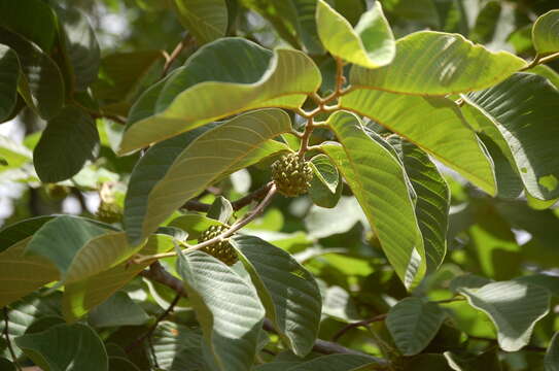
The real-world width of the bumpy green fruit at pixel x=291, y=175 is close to 2.7 centimetres.
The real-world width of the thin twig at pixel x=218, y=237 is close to 0.4 centimetres.
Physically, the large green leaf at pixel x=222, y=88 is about 11.6 centimetres in length.
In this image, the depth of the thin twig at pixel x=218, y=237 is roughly 74.3 centimetres.
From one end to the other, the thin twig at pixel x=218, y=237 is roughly 11.0 centimetres.
